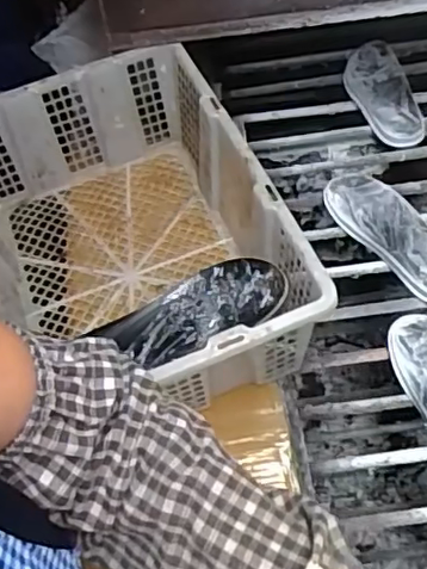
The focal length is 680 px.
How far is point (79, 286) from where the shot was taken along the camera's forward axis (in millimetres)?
889

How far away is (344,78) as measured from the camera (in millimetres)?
1162

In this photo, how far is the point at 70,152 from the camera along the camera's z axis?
3.206ft

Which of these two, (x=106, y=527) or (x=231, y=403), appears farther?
(x=231, y=403)

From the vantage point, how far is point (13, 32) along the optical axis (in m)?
1.787

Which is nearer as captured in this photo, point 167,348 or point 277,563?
point 277,563

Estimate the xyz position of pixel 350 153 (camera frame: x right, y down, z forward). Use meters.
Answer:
(0.223, -0.214, 1.107)

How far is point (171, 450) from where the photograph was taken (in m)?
0.449

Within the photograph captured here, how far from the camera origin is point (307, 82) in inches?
46.52

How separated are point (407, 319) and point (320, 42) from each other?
0.628 meters

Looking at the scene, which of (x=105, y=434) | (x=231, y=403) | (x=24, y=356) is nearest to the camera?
(x=24, y=356)

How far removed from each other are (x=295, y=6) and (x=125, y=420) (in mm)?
686

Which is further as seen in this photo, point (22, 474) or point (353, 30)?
point (353, 30)

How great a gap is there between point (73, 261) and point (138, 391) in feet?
1.571

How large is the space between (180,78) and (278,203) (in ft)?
1.001

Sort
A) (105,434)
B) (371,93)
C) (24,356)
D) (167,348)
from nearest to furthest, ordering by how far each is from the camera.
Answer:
(24,356)
(105,434)
(167,348)
(371,93)

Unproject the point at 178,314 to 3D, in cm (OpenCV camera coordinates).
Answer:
(-3.8, 3.2, 72.6)

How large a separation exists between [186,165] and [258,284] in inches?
14.06

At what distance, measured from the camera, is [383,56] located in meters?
1.160

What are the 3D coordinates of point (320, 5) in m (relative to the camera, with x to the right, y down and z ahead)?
(0.147, -0.383, 0.920)

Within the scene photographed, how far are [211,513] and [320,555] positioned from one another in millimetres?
71

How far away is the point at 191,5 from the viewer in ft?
2.952

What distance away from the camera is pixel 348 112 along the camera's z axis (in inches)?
44.33
